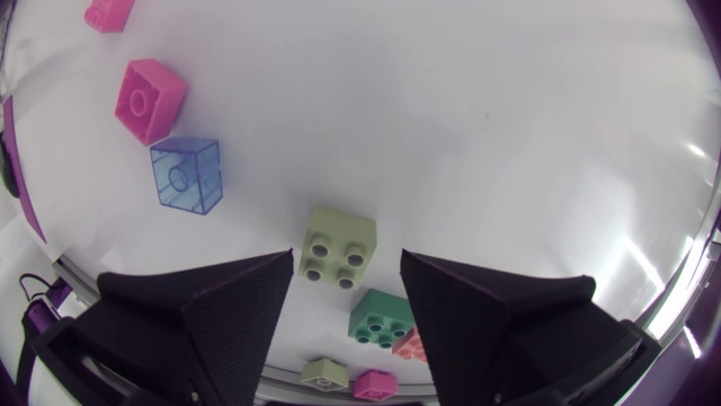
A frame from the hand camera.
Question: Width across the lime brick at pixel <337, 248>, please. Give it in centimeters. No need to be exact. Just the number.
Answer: 3

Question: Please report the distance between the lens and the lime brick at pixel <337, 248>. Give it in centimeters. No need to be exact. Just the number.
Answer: 11

